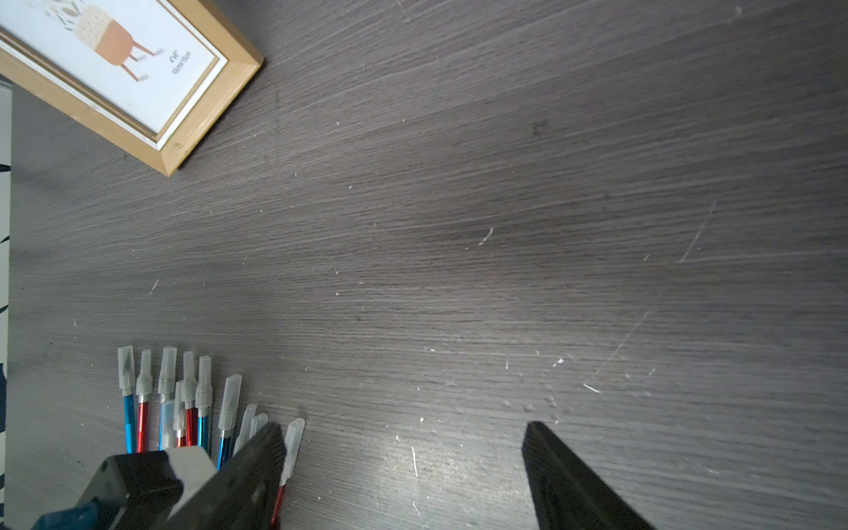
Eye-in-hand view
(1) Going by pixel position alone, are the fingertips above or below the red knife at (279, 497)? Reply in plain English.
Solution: The fingertips appear above the red knife at (279, 497) in the picture.
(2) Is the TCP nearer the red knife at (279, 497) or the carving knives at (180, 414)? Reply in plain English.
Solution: The red knife sits closer.
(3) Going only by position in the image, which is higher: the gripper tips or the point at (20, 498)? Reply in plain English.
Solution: The gripper tips are higher in the image.
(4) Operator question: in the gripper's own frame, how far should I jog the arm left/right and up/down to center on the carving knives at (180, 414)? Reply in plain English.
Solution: You'd move 207 mm to the left and 140 mm down.
